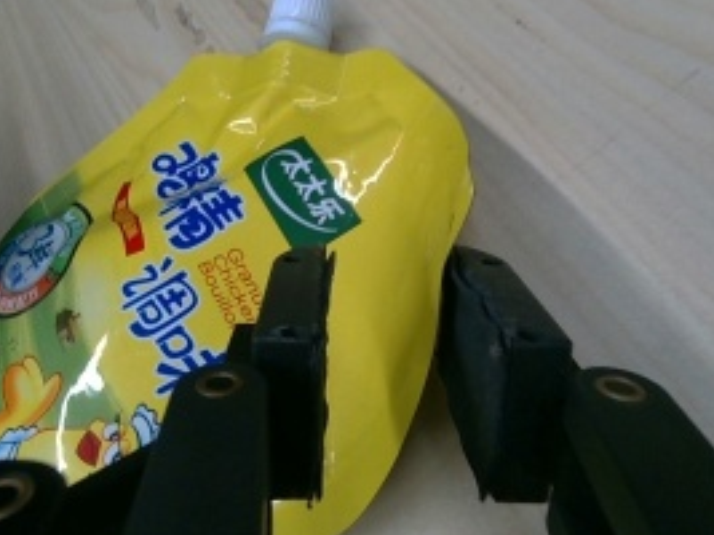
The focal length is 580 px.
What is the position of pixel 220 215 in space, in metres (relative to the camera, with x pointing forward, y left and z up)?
(0.155, 0.037, 0.014)

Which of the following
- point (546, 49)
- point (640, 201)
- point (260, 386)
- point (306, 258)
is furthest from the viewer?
point (546, 49)

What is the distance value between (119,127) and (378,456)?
152 millimetres

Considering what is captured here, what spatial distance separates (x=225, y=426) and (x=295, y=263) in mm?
37

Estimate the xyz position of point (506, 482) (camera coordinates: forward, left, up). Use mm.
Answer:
(78, -19, -28)

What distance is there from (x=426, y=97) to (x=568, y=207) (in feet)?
0.150

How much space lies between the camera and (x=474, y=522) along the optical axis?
0.421 feet

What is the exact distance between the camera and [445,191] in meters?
0.130

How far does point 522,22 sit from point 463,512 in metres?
0.134

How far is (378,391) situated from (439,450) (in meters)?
0.039

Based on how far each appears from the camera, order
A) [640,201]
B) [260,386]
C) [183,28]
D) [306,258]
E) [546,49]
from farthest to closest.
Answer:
[183,28]
[546,49]
[640,201]
[306,258]
[260,386]

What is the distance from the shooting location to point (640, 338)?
13.0cm

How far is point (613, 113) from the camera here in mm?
151

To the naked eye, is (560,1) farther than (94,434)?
Yes

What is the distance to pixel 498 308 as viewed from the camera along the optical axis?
0.267 ft

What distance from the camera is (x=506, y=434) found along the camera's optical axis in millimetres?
76

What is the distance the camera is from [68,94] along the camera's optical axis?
0.237 metres

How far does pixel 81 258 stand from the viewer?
6.46 inches

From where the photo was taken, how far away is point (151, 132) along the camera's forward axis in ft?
0.622

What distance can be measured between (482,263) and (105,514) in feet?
0.214

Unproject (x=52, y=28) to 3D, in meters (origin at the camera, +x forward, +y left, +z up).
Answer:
(0.261, 0.143, 0.112)

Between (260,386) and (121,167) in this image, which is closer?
(260,386)
